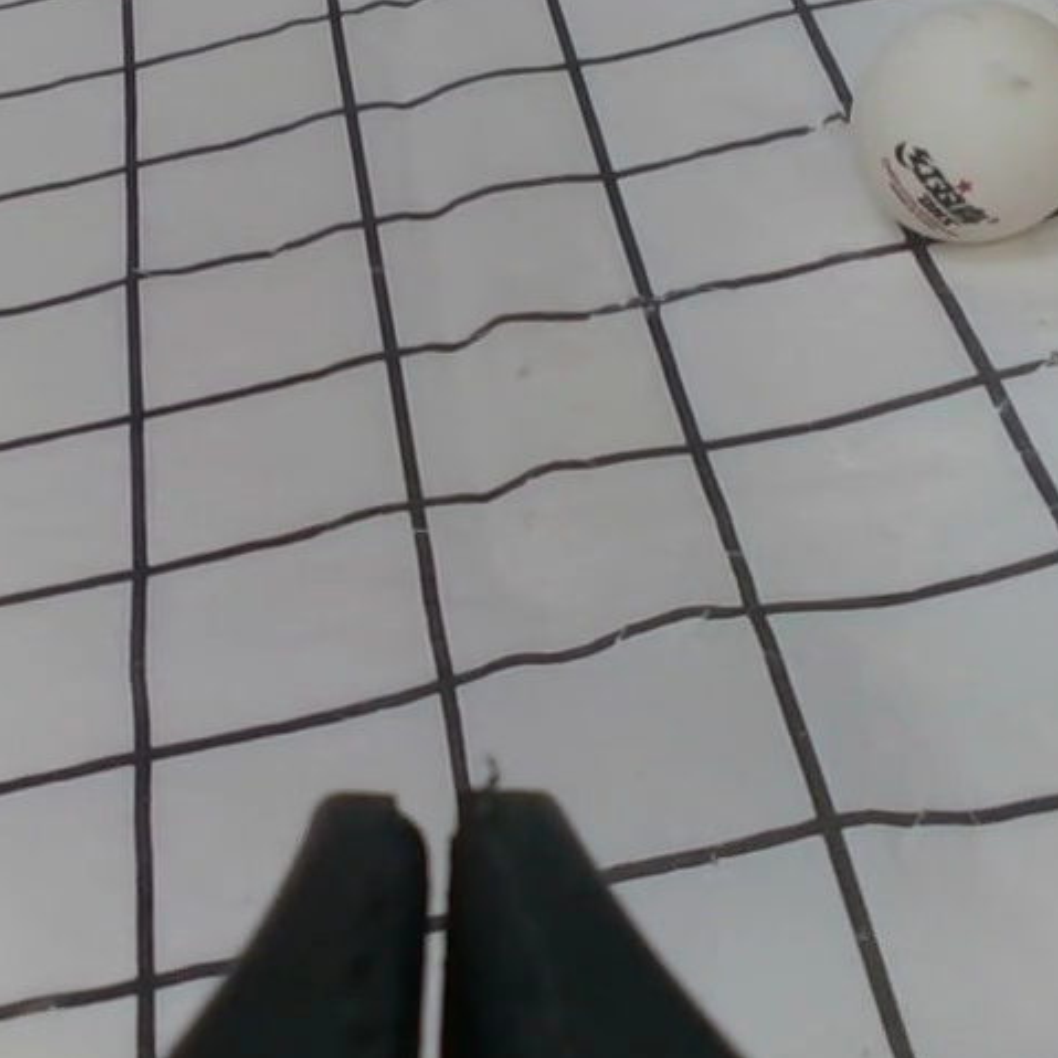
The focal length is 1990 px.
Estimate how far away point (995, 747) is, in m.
0.268
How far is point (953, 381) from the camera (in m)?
0.320
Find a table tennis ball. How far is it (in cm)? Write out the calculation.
Pixel: (975, 104)
Opposite edges: (924, 18), (1028, 226)
Apparent size = √((1028 − 924)² + (226 − 18)²) = 233 px
True size ≈ 3.8 cm
Depth = focal length × true size ÷ apparent size = 1990 × 3.8 ÷ 233 = 32.5 cm
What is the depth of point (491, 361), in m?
0.344
